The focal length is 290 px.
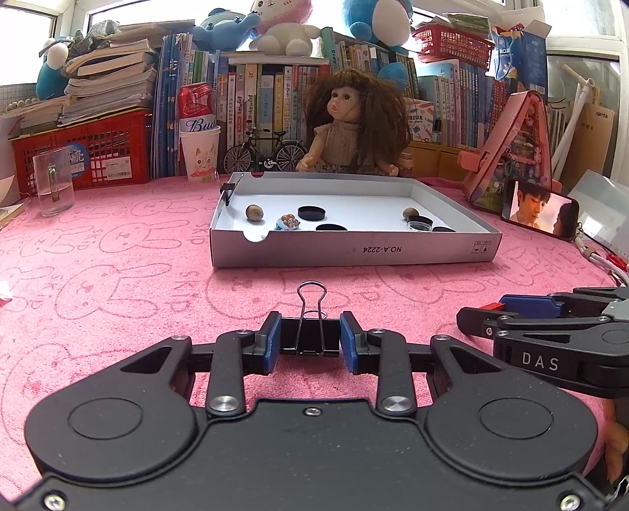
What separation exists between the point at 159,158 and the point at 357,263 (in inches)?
18.58

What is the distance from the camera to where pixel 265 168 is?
1.870ft

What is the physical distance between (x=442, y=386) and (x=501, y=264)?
0.277 metres

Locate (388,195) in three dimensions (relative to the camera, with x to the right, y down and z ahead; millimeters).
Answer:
(126, -87, 472)

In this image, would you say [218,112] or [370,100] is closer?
[370,100]

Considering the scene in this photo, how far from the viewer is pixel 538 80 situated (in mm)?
538

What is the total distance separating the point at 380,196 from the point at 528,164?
304 millimetres

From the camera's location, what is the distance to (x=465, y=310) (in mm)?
182

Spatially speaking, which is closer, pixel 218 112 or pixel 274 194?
pixel 274 194

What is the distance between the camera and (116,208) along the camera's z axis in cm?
36.3

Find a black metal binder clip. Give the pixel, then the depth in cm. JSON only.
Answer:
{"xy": [311, 334], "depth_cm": 14.9}

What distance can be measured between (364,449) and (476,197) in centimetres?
52.9

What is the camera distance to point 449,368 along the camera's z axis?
0.238ft

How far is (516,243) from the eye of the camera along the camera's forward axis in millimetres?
348

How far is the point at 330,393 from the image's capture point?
14.0cm

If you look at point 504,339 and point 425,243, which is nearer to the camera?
point 504,339

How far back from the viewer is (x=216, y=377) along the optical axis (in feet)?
0.230

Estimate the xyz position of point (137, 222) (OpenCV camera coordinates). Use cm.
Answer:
(-21.8, -3.1, 31.8)
